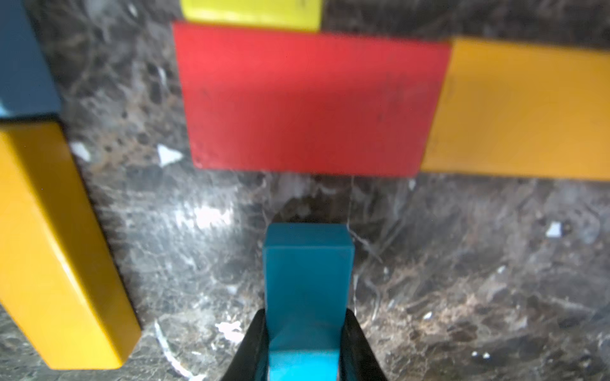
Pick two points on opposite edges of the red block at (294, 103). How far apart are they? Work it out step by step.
True size ≈ 6.1 cm
Endpoints: (183, 95), (433, 113)
Size in pixels = √((433 − 183)² + (113 − 95)²) = 251 px
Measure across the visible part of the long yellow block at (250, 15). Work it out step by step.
True size ≈ 2.9 cm
Endpoints: (184, 15), (321, 15)
Size in pixels = 321 − 184 = 137 px
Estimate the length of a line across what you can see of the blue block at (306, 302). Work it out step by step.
True size ≈ 2.9 cm
Endpoints: (266, 302), (347, 302)
Size in pixels = 347 − 266 = 81 px
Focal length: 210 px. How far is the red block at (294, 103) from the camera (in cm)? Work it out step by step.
Depth = focal length × true size ÷ size in pixels = 210 × 6.1 ÷ 251 = 5.1 cm
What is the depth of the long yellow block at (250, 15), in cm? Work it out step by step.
Depth = focal length × true size ÷ size in pixels = 210 × 2.9 ÷ 137 = 4.4 cm
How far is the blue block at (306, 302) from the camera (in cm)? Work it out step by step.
Depth = focal length × true size ÷ size in pixels = 210 × 2.9 ÷ 81 = 7.5 cm
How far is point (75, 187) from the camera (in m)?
0.068
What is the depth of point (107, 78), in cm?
6.0
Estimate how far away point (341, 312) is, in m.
0.079
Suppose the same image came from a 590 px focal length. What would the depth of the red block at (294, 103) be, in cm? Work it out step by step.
Depth = focal length × true size ÷ size in pixels = 590 × 6.1 ÷ 251 = 14.3 cm
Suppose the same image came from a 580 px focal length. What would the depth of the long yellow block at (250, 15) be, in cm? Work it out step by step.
Depth = focal length × true size ÷ size in pixels = 580 × 2.9 ÷ 137 = 12.3 cm
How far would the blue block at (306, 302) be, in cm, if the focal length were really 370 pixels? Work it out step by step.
Depth = focal length × true size ÷ size in pixels = 370 × 2.9 ÷ 81 = 13.2 cm
